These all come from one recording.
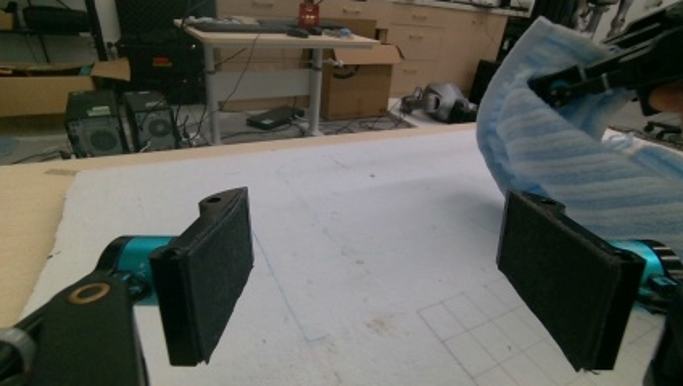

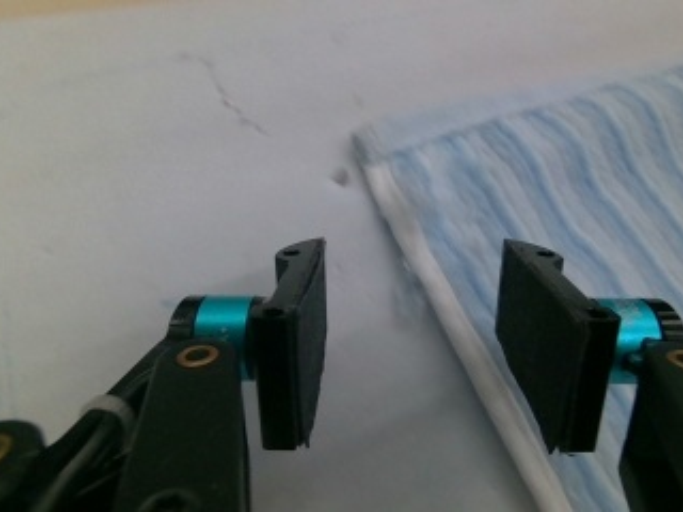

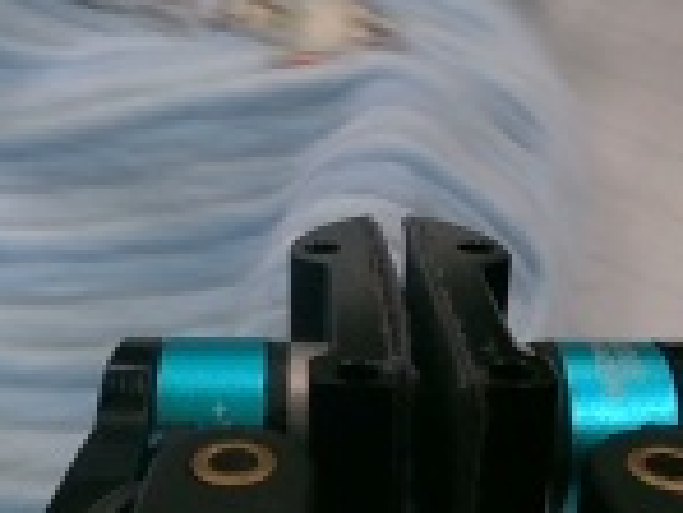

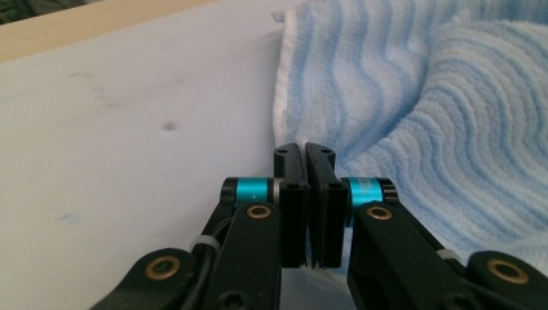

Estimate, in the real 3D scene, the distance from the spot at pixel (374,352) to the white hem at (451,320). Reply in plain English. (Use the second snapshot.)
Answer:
I get 0.023 m.
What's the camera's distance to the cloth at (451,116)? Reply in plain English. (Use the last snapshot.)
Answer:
Looks like 0.142 m.
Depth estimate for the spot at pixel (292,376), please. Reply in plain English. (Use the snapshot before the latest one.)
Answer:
0.083 m from the camera.
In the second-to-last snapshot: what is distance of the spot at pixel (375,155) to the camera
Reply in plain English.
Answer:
0.195 m from the camera.
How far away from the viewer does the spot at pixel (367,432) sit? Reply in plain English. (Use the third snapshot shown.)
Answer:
It's 0.079 m away.
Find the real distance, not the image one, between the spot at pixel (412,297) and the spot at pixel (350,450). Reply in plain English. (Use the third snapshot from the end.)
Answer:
The distance is about 0.042 m.
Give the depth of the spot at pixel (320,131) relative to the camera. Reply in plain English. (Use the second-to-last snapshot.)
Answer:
0.198 m, roughly.
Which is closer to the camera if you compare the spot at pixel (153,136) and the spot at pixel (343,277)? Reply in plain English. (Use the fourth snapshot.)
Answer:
That's the spot at pixel (343,277).
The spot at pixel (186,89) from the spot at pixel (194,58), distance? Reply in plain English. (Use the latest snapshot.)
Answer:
About 0.027 m apart.
